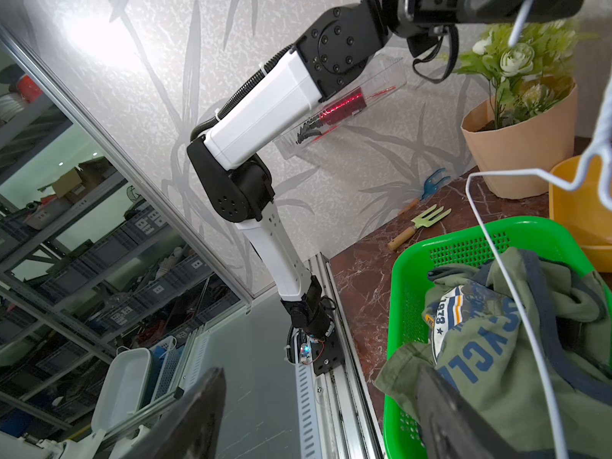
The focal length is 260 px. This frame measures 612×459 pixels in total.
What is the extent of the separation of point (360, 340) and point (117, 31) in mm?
847

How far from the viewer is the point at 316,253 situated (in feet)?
2.96

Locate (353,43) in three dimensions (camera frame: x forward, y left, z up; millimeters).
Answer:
(229, -42, 155)

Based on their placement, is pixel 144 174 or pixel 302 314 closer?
pixel 302 314

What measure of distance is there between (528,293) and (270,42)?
2.323ft

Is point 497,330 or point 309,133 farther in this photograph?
point 309,133

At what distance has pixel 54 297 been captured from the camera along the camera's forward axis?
7.015 ft

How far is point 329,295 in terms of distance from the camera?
0.70 m

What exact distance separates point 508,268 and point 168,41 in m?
0.80

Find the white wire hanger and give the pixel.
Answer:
[611,103]

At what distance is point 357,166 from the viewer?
79.2 cm

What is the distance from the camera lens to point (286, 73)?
0.27 metres

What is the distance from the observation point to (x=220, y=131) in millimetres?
331

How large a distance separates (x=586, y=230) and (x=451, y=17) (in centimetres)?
50.7

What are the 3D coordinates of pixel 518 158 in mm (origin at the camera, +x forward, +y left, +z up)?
(500, -432, 134)

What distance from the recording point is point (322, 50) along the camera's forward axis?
0.790 ft

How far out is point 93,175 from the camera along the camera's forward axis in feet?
6.06

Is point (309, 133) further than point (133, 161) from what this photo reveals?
No
